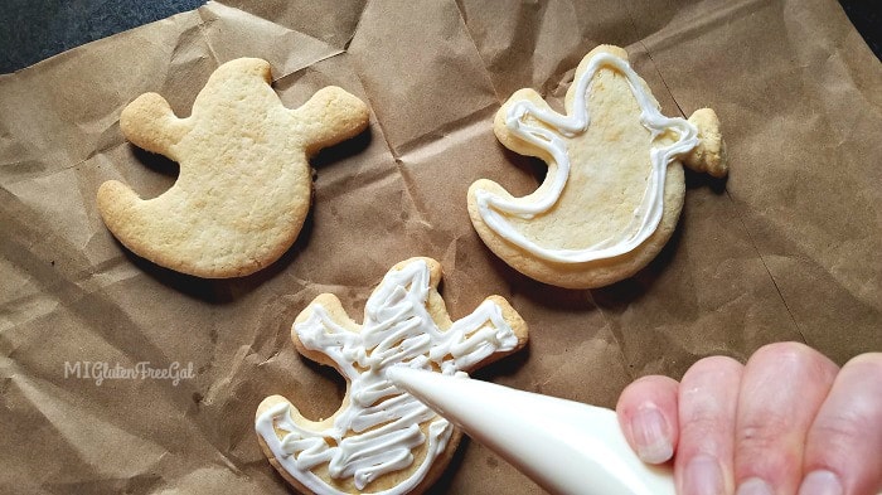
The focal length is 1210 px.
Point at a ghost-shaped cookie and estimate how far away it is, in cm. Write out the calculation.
Pixel: (228, 171)
Edge pixels: (127, 247), (339, 88)
Span in pixels = √((339 - 127)² + (247 - 88)²) = 265 px
Physical span ≈ 8.0 cm
Distance = focal length × physical span / span in pixels = 1210 × 8.0 / 265 = 36.5 cm
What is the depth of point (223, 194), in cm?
36.6
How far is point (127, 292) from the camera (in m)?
0.368
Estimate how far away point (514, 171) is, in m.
0.376
